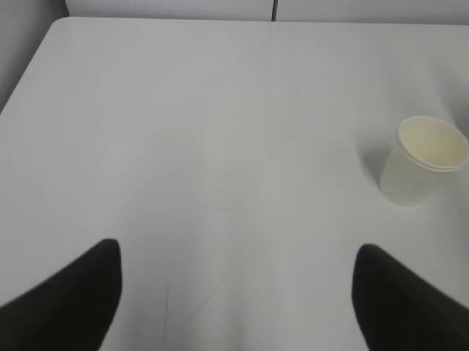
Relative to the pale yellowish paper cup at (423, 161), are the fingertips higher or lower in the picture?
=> lower
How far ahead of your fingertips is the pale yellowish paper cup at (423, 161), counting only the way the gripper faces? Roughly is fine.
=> 23 cm
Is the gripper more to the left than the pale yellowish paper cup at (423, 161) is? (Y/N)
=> Y
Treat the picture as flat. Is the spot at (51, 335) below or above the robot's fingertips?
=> below
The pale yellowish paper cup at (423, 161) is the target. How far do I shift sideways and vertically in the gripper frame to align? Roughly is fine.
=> right by 18 cm and down by 5 cm
